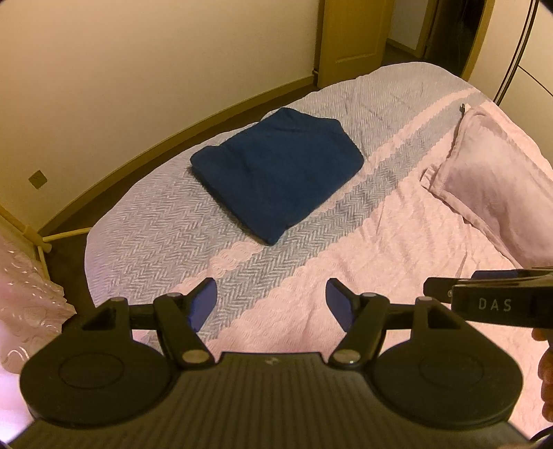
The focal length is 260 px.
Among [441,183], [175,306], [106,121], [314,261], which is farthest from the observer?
[106,121]

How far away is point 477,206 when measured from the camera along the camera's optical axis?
46.4 centimetres

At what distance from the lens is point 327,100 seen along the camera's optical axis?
653mm

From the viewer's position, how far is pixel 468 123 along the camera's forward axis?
0.591 m

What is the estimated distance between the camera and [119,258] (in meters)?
0.405

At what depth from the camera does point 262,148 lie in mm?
489

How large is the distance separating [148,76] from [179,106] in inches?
11.67

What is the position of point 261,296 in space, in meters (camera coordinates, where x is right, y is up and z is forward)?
(-0.020, -0.113, 0.391)

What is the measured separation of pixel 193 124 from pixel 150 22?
0.737 m

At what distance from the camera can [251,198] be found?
44.8 centimetres

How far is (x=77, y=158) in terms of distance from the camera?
105.0cm

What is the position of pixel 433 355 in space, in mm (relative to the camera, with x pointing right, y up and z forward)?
(43, -36, 53)

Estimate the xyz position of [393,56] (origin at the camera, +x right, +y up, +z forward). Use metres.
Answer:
(1.384, 1.937, 2.295)

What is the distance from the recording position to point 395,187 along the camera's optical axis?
523 mm

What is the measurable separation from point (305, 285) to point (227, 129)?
140.2cm

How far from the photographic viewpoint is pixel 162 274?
39.4 centimetres

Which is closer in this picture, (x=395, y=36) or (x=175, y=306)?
(x=175, y=306)

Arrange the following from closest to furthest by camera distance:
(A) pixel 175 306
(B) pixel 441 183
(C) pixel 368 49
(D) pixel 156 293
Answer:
(A) pixel 175 306 → (D) pixel 156 293 → (B) pixel 441 183 → (C) pixel 368 49

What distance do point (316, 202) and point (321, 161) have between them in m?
0.085

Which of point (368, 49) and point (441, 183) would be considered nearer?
point (441, 183)

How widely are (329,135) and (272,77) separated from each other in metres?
1.318

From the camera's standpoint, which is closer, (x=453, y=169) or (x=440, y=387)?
(x=440, y=387)

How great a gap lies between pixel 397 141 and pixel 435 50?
10.372 feet
